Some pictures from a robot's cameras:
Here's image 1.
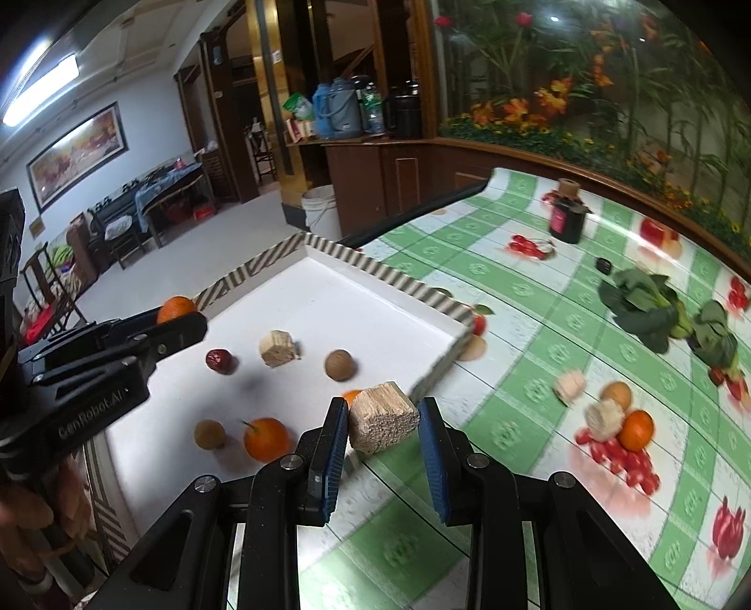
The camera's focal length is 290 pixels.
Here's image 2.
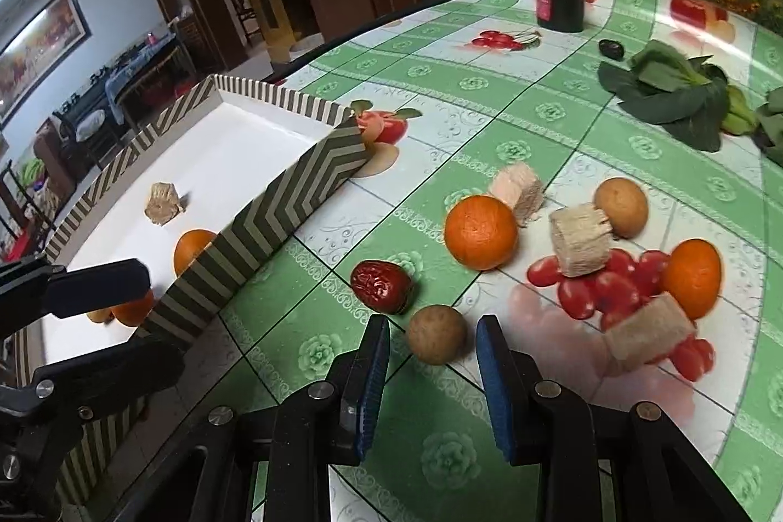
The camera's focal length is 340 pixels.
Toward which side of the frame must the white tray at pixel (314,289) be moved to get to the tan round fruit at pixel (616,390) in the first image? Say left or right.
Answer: right
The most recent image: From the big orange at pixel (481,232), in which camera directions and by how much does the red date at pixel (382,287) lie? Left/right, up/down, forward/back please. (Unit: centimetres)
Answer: 3.8 to the left, 2.1 down, 0.1 back
